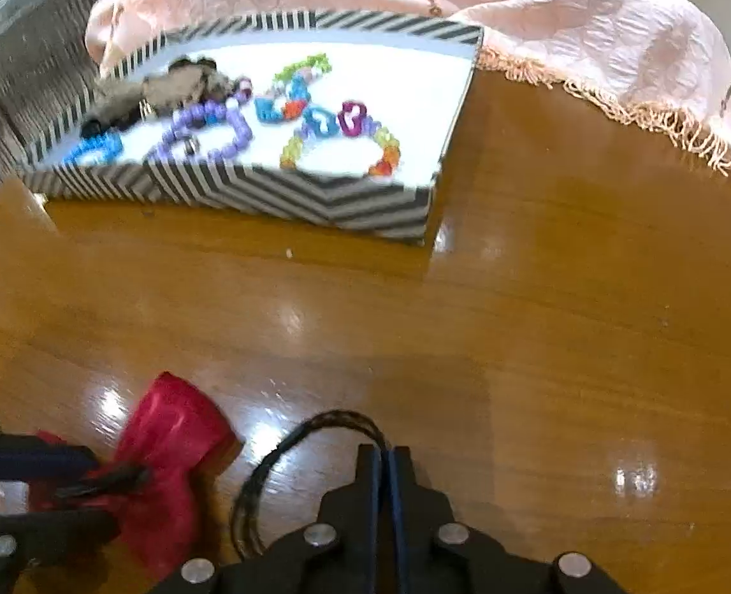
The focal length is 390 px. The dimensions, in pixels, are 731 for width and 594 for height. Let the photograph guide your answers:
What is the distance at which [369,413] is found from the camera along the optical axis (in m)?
0.137

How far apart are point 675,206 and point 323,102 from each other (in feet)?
0.816

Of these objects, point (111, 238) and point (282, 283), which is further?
point (111, 238)

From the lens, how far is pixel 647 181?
209 millimetres

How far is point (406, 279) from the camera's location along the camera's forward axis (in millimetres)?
168

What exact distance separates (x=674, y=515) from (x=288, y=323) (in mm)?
184

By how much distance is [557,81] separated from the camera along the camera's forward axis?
0.279 m

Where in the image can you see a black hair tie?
[292,443]

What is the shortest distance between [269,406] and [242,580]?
0.272 ft

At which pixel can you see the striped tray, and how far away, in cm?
(292, 192), 16.8 cm

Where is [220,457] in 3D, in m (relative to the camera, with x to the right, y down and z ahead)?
(-0.055, 0.058, 0.130)

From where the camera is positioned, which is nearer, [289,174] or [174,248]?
[289,174]

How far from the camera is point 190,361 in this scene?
0.500 feet

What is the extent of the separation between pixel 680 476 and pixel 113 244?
31.4cm

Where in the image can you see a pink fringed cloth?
(521, 4)

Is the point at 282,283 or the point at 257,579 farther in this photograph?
the point at 282,283

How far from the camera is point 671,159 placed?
0.742ft

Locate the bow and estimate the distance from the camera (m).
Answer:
(171,424), 0.125 m

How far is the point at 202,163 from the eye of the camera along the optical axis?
0.165 metres

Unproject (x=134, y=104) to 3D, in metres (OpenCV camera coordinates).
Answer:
(-0.189, -0.167, 0.255)

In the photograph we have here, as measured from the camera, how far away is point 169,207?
0.206 metres
